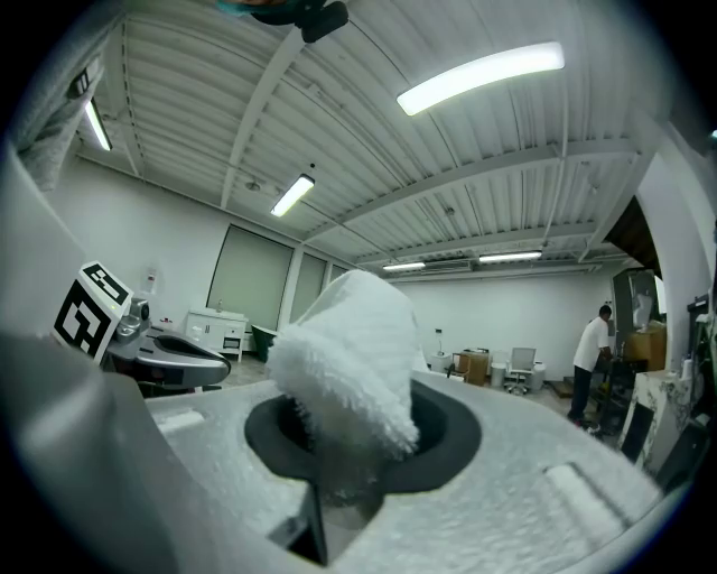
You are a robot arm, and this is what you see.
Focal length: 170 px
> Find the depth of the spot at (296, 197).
81.3 inches
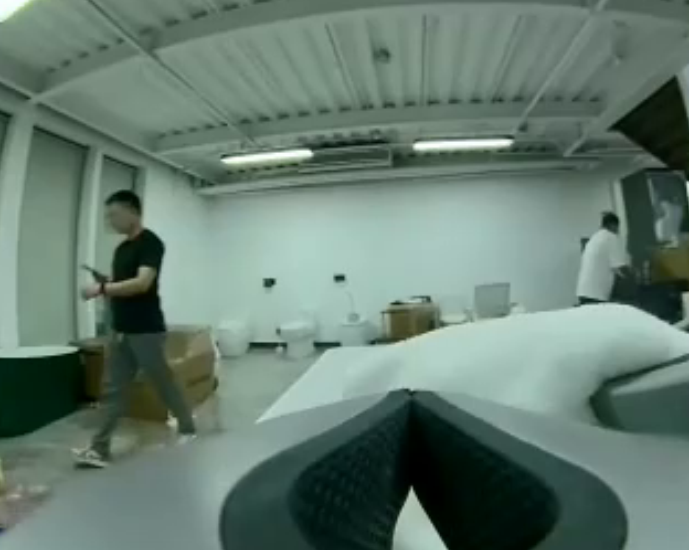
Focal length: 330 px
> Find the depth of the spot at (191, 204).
205.2 inches
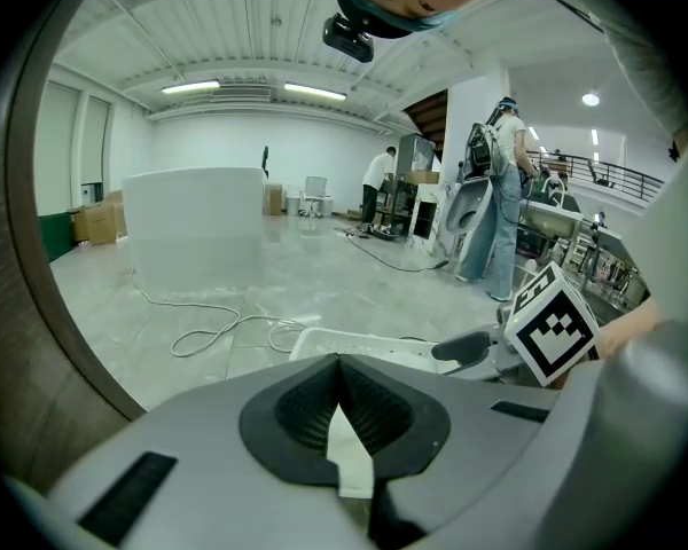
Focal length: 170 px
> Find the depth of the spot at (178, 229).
23.9 inches
